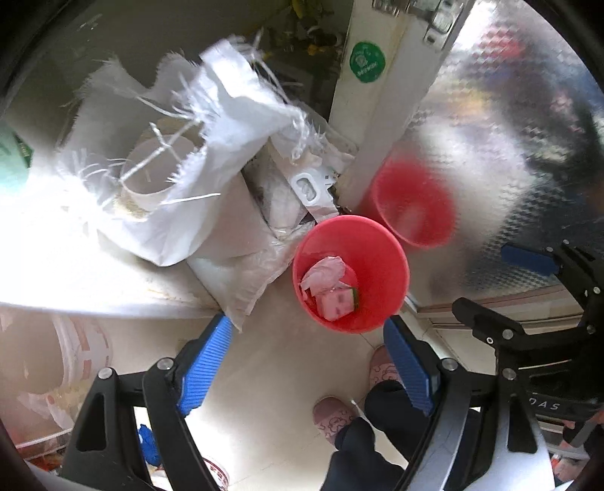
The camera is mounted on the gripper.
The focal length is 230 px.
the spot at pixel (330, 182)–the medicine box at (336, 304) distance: 30.4cm
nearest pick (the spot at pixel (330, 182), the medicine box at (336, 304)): The spot at pixel (330, 182)
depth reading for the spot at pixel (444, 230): 30.6cm
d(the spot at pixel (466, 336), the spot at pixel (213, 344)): 57.5cm
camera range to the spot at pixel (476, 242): 26.1cm
